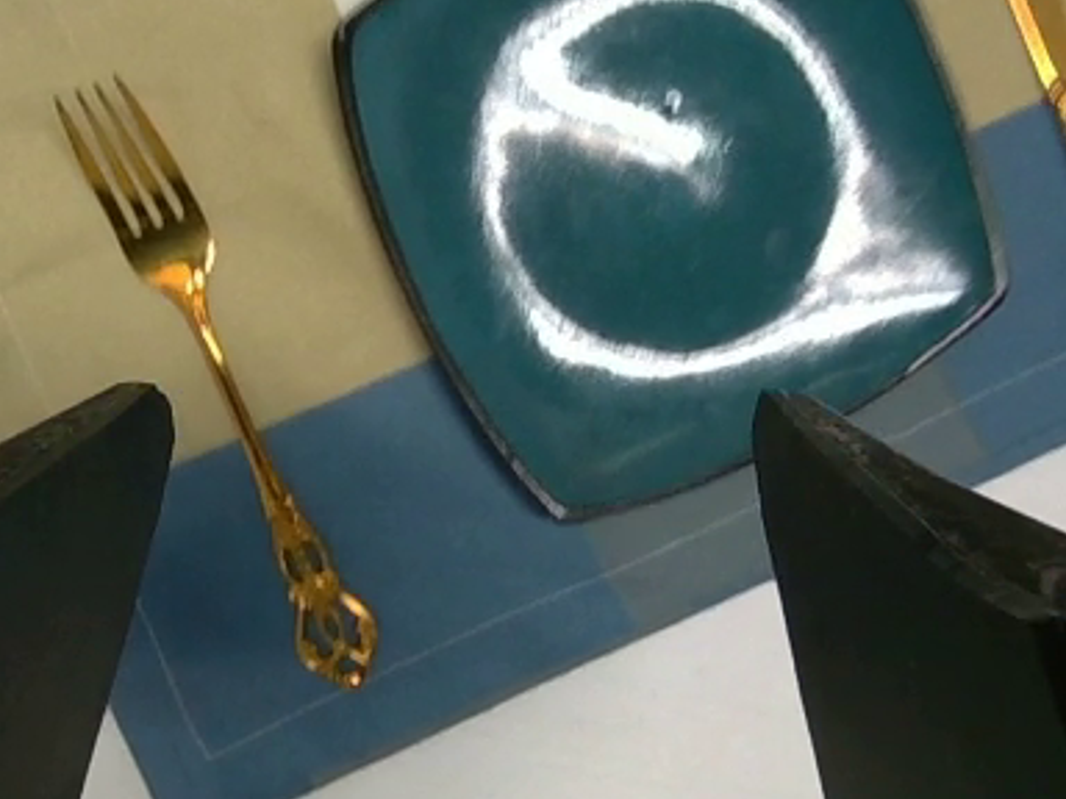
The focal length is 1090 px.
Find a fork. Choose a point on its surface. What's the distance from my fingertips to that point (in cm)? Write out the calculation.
Where the fingertips would meet: pixel (456, 416), depth ≈ 14.9 cm
Fork: pixel (131, 170), depth ≈ 33.0 cm
Forward = object depth - fingertip depth = 33.0 - 14.9 = 18.1 cm
Right of the fingertips ≈ -10.5 cm
Down from the fingertips ≈ -5.4 cm
Total distance = sqrt(forward^2 + right^2 + down^2) = sqrt(18.1^2 + (-10.5)^2 + (-5.4)^2) = 21.6 cm
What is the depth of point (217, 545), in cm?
34.4
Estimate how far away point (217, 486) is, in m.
0.343
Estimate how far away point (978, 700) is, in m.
0.084
